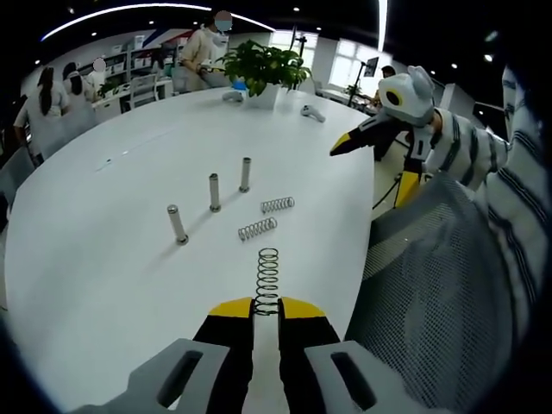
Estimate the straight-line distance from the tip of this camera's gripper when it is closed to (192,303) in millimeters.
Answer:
105

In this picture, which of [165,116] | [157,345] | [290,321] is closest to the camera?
[290,321]

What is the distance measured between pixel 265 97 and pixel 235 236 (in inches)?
28.11

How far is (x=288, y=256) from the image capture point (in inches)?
8.89

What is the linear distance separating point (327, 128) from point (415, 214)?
55.2 cm

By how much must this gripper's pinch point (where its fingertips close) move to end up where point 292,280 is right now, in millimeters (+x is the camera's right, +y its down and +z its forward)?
(21, 18, 87)

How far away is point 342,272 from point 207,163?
314mm

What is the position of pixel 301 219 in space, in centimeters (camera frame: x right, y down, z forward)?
(4.5, 0.7, 27.4)

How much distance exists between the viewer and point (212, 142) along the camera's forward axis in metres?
0.41

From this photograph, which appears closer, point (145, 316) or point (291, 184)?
point (145, 316)

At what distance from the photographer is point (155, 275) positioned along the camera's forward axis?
173 mm

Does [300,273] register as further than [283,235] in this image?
No

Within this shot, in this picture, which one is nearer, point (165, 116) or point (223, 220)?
point (223, 220)

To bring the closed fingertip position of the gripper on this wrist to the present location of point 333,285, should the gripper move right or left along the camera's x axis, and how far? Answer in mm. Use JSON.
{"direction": "right", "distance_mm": 73}

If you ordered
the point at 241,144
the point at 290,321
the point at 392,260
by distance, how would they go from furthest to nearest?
the point at 241,144, the point at 392,260, the point at 290,321

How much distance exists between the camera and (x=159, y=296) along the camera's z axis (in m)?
0.16

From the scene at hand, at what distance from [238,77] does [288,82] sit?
22.0 centimetres

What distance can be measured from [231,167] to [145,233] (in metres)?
0.20

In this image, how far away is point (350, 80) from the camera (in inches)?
152.18

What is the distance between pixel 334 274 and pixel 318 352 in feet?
0.59

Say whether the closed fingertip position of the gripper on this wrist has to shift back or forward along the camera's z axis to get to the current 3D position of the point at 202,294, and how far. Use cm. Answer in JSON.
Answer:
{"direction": "forward", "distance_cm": 5.7}

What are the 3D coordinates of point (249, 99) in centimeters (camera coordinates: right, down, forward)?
(-9.9, -52.0, 70.2)

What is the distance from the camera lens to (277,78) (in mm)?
610

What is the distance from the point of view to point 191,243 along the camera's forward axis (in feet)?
0.70

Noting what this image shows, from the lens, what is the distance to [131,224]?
0.21 metres

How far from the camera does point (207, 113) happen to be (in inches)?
23.67

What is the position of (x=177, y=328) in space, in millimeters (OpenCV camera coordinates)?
(-95, 114, 140)
